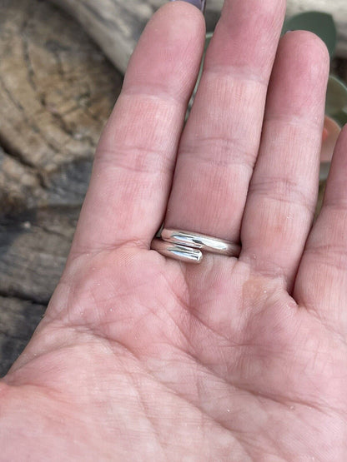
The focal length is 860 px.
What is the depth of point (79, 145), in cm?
26.1
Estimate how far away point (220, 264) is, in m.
0.20
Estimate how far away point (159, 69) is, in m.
0.21
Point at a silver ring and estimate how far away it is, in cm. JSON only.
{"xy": [192, 245], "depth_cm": 20.3}
